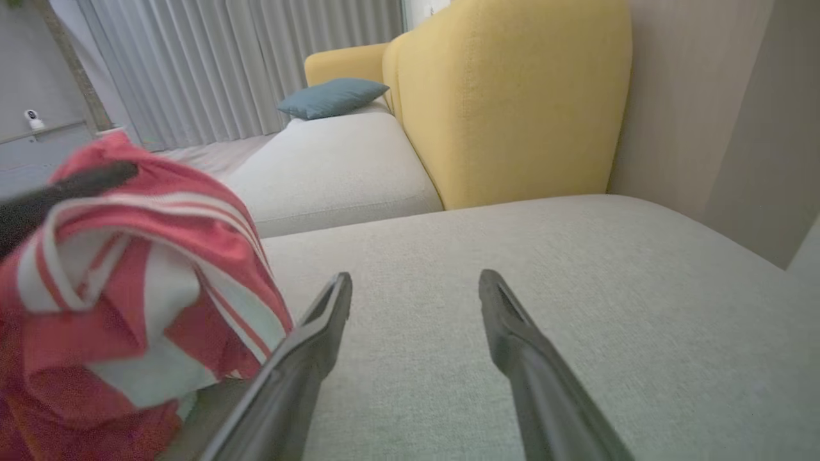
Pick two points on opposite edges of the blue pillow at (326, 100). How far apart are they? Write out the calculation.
Actual size ≈ 54.3 cm
Opposite edges: (285, 113), (381, 84)
Size in the image = sqrt((381 - 285)^2 + (113 - 84)^2) = 100 px
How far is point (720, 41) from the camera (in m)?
0.375
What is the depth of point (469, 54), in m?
0.482
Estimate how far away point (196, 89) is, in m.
3.206
